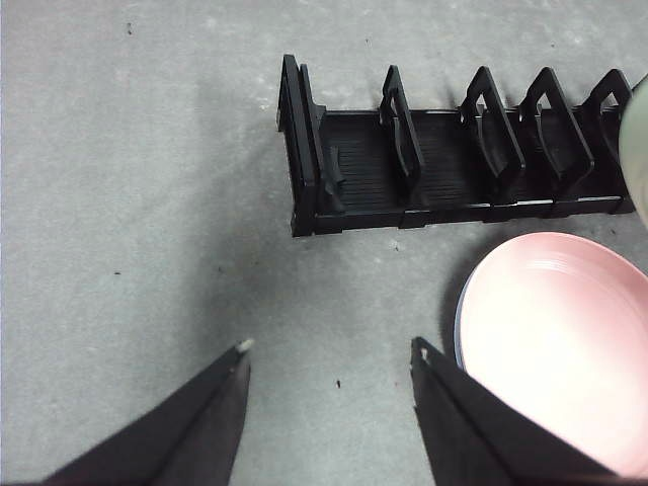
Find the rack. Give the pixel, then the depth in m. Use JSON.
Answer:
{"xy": [444, 153], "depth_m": 0.424}

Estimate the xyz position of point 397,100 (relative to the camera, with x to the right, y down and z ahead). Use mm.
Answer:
(52, -113, 365)

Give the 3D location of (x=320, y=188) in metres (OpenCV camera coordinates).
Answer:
(-0.008, -0.038, 0.318)

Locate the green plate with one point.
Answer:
(638,131)

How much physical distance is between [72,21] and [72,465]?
0.481m

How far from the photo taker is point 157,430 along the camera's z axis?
8.0 centimetres

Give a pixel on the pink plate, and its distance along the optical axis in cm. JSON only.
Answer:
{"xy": [558, 343], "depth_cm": 36.9}

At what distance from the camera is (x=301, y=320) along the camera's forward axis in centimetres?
34.7

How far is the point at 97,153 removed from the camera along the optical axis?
378mm

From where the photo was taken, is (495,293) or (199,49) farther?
(199,49)

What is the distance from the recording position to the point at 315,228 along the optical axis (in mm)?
373

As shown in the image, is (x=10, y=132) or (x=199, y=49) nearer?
(x=10, y=132)

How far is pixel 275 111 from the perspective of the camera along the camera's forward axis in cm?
42.6

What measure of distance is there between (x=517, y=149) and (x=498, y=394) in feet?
0.601

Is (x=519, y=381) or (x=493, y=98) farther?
(x=493, y=98)

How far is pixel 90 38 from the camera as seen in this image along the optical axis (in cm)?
42.7

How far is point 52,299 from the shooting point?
1.063 ft

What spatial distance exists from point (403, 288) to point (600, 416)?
0.174 metres

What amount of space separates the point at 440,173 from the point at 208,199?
0.671ft

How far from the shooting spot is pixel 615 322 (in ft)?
1.261
